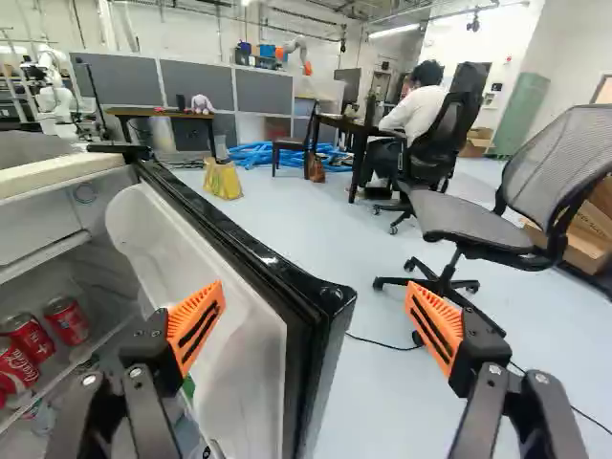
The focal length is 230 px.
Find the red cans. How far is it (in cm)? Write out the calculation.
Location: (68, 321)
Edge pixels: (54, 300), (82, 341)
Size in pixels = √((82 - 54)² + (341 - 300)²) = 50 px
True size ≈ 10.7 cm
Depth = focal length × true size / size in pixels = 230 × 10.7 / 50 = 49.2 cm
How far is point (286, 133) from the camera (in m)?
3.772
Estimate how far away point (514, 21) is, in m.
4.379
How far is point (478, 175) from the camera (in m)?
4.195
